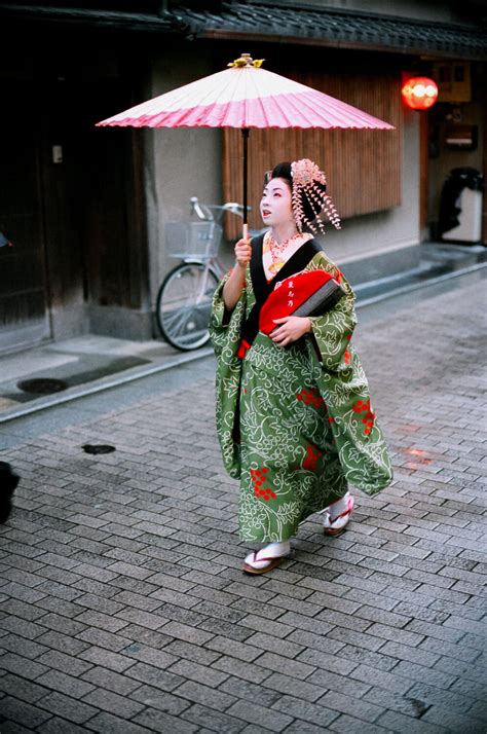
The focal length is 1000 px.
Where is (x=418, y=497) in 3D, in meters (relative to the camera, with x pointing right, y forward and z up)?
(1.16, 6.58, -0.86)

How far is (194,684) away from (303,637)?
2.17ft

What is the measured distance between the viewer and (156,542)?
234 inches

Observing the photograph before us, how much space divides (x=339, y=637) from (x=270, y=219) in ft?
7.10

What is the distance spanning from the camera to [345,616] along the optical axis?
5.03 metres

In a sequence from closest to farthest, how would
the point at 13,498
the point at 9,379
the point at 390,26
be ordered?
1. the point at 13,498
2. the point at 9,379
3. the point at 390,26

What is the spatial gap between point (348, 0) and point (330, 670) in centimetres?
1099

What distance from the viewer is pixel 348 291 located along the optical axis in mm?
5461

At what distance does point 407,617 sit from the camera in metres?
5.00

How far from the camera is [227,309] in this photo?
557 cm

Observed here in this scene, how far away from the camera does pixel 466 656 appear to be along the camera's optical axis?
4625 millimetres

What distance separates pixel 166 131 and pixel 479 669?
7.22 metres

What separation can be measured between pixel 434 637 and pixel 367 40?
8.93 meters

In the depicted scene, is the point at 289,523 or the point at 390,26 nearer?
the point at 289,523

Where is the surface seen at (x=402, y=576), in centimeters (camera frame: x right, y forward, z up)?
(87, 546, -114)

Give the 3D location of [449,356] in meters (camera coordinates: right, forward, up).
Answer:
(2.12, 10.27, 0.11)

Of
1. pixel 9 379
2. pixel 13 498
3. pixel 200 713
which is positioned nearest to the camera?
pixel 200 713

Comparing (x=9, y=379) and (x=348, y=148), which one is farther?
(x=348, y=148)

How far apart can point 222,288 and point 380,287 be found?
8774 mm

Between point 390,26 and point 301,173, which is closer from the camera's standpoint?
point 301,173

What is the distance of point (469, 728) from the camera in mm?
4062

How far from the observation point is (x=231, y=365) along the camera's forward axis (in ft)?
18.3

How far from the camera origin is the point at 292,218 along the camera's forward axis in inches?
209
